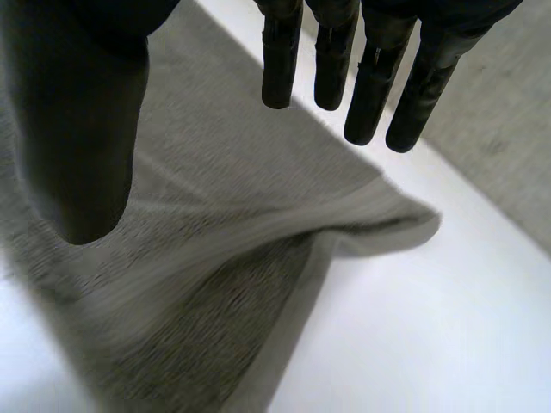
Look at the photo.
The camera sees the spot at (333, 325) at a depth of 23.4 cm.
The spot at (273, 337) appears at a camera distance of 20.6 cm.
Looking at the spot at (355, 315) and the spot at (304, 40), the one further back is the spot at (304, 40).
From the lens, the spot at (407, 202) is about 42.0 cm away.
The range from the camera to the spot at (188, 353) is 17.8 cm.
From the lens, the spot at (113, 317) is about 17.4 cm away.
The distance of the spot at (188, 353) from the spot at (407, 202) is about 33.2 cm.
